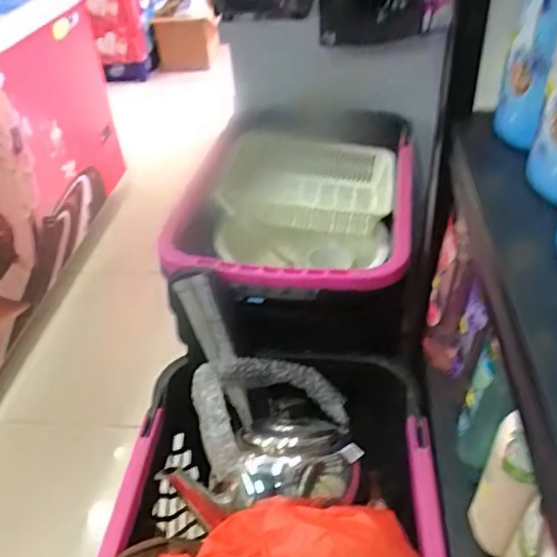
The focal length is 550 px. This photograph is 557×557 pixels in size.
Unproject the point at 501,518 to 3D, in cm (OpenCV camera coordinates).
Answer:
(20.7, 22.3, 51.5)

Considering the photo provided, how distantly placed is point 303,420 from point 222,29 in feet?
2.711

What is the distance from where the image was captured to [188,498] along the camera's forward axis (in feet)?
2.138

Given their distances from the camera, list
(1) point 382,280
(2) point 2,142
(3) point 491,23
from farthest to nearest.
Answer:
(2) point 2,142
(1) point 382,280
(3) point 491,23

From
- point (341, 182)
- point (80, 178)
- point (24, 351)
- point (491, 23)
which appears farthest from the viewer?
point (80, 178)

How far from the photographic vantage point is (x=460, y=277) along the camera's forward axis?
2.158 ft

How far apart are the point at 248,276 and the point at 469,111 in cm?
34.6

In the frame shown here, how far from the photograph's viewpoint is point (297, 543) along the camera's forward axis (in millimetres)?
566

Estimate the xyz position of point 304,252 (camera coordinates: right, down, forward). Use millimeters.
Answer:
(49, -49, 1027)

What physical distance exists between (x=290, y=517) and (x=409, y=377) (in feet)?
0.917

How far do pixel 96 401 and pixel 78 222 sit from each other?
62.5 centimetres

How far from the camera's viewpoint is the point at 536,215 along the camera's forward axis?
47.4 cm

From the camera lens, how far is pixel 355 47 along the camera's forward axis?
3.407 ft

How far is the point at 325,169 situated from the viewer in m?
1.102

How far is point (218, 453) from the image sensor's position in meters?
0.664

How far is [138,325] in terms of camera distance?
4.979ft

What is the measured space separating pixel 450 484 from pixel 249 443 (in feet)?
0.802

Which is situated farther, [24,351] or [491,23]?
[24,351]

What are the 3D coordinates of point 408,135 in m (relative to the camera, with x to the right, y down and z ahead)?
(0.238, -0.261, 1.011)

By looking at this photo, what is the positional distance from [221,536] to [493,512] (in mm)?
283

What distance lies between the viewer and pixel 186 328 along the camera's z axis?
2.665 ft

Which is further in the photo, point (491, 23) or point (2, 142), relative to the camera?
point (2, 142)

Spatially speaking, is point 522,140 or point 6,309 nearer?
point 522,140
